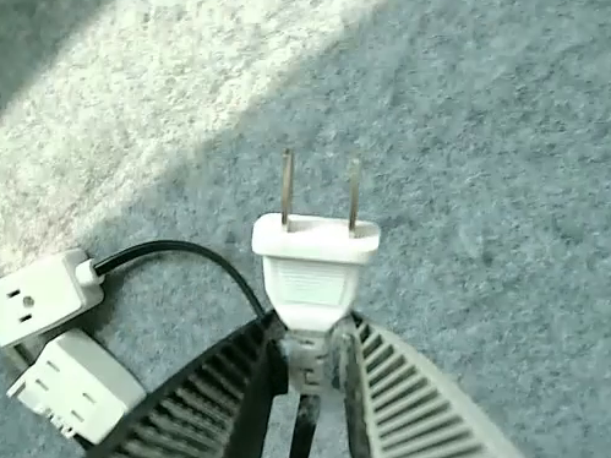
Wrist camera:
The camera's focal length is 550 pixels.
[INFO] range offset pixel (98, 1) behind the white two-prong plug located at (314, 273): 123 mm
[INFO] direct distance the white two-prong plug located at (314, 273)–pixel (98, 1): 185 mm
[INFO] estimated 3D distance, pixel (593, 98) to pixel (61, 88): 216 mm
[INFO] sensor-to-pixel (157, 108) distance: 238 mm
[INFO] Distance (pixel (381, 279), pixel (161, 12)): 141 mm
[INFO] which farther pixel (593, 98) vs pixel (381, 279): Pixel (381, 279)
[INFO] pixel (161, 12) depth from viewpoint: 231 mm
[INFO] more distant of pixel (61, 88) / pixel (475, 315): Pixel (61, 88)
